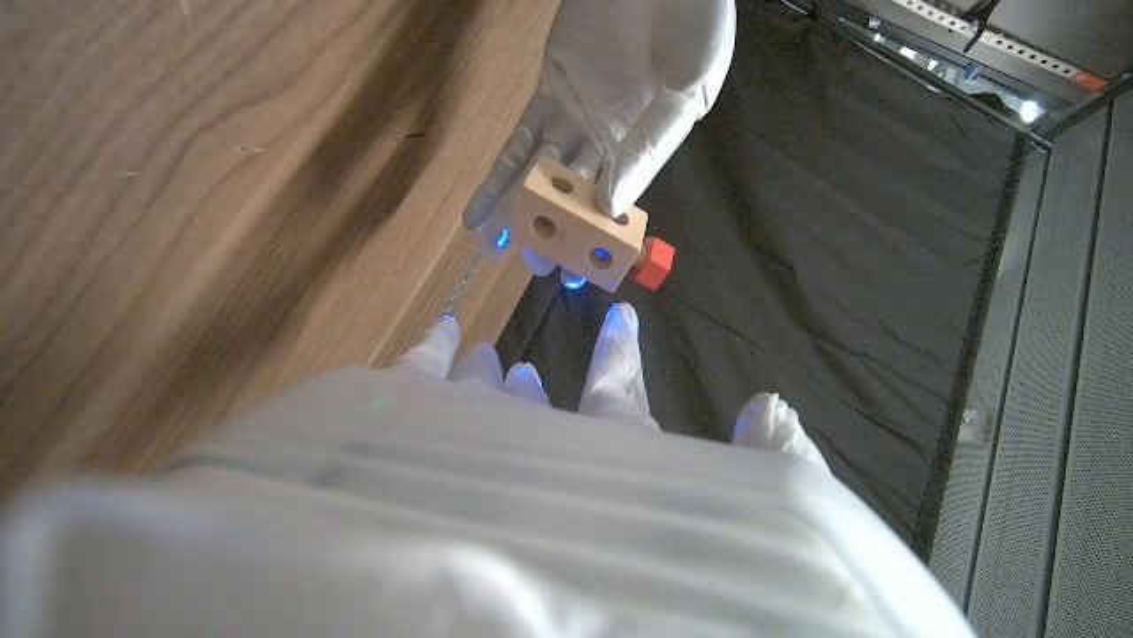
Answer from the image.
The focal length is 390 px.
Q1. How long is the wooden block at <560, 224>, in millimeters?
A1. Around 68 mm, longest side.

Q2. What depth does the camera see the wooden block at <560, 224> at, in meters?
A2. That's 0.204 m.

